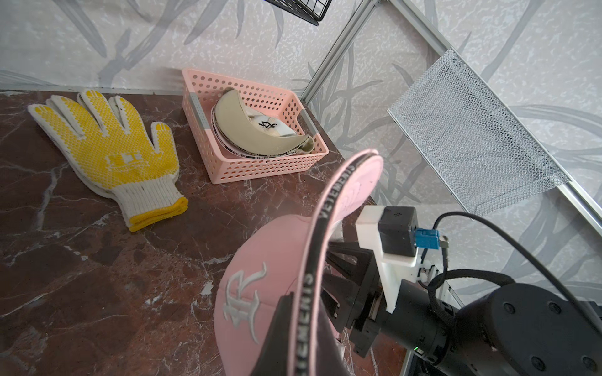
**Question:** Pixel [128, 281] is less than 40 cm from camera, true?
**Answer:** Yes.

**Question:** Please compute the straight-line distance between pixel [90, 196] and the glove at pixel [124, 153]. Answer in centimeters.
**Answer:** Best guess: 7.5 cm.

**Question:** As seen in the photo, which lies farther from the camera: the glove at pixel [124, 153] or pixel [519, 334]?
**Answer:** The glove at pixel [124, 153], by depth.

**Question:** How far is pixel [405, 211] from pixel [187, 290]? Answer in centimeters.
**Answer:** It's about 29.6 cm.

